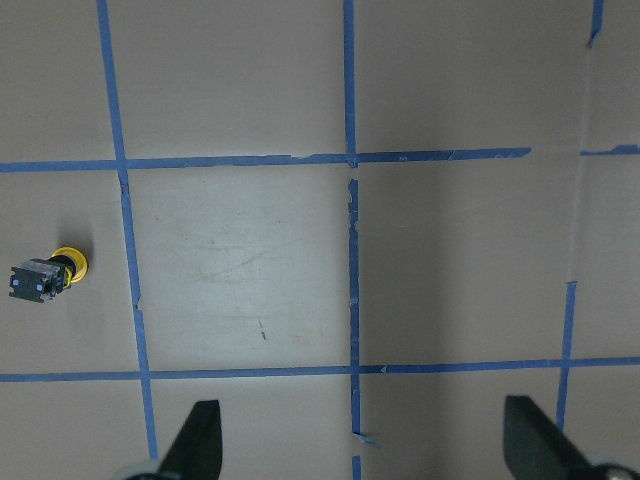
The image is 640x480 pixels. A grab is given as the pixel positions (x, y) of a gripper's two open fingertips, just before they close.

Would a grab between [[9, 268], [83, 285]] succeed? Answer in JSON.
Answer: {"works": true}

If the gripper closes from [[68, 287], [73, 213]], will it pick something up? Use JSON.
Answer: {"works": false, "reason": "finger_hits_object"}

